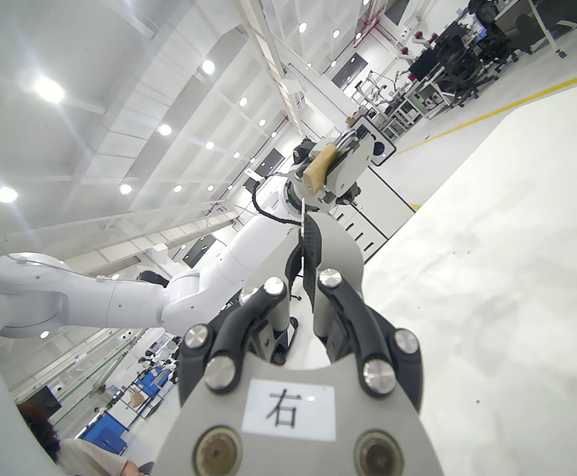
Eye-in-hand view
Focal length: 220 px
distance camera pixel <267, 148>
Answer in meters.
Roughly 6.042m

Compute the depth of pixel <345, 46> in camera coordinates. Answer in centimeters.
Roughly 567.4cm

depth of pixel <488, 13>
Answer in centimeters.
Roughly 259.7cm

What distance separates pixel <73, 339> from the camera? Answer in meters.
Roughly 4.049m

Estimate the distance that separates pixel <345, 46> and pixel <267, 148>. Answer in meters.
Roughly 3.481m

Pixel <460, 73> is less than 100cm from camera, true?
No

